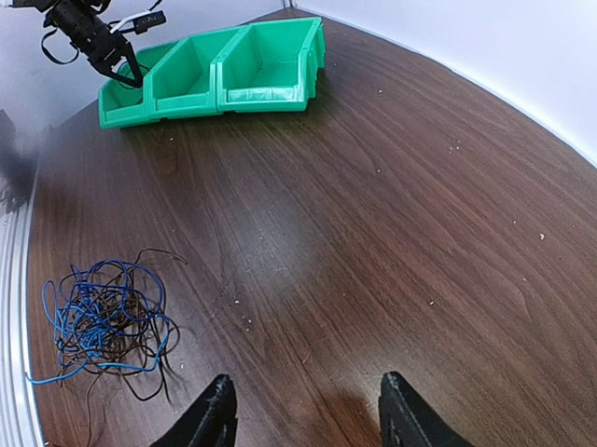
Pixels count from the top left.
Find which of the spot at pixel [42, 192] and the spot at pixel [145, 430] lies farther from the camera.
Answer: Of the spot at pixel [42, 192] and the spot at pixel [145, 430], the one farther from the camera is the spot at pixel [42, 192].
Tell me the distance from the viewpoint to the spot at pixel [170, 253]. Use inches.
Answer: As far as I can tell, the spot at pixel [170, 253] is 12.0 inches from the camera.
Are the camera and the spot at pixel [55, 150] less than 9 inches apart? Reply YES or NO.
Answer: NO
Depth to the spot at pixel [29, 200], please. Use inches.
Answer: The spot at pixel [29, 200] sits 16.9 inches from the camera.
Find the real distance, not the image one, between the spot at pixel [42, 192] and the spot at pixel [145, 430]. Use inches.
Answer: Measured point to point, the spot at pixel [42, 192] and the spot at pixel [145, 430] are 18.3 inches apart.
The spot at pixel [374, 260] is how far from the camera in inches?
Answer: The z-distance from the camera to the spot at pixel [374, 260] is 10.4 inches.
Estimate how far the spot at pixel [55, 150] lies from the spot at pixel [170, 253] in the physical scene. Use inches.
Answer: The distance of the spot at pixel [170, 253] from the spot at pixel [55, 150] is about 18.4 inches.
